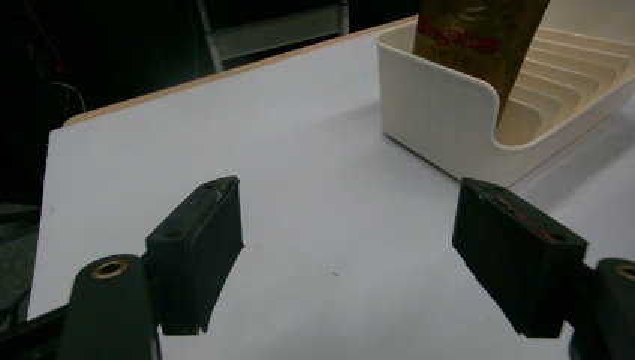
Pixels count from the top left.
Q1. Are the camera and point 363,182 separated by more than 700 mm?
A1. No

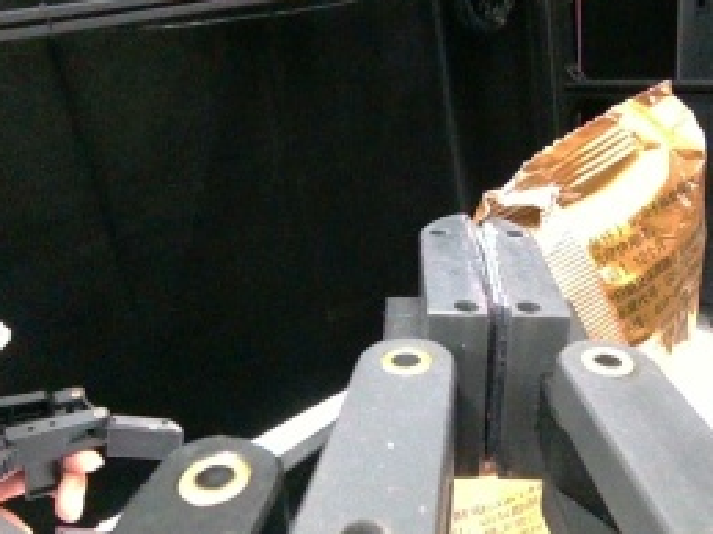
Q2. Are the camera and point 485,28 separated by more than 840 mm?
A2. Yes

